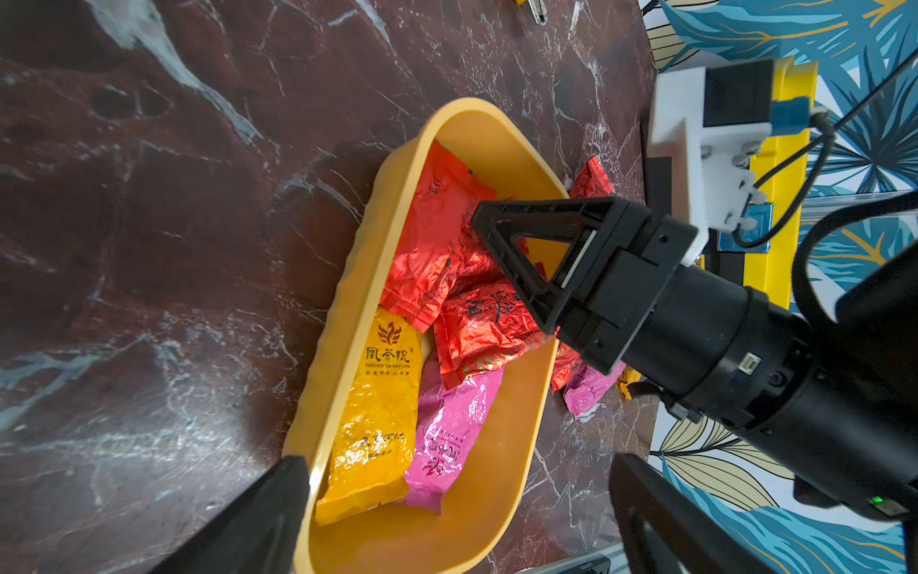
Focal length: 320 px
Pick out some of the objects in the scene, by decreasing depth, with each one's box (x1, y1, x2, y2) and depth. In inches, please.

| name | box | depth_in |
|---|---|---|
| yellow plastic bin | [284, 98, 567, 574] | 9.2 |
| pink foil packet | [404, 353, 504, 514] | 8.7 |
| red foil packet | [434, 279, 550, 390] | 8.1 |
| red foil packet | [380, 140, 496, 332] | 7.2 |
| yellow foil packet | [316, 307, 424, 525] | 6.8 |

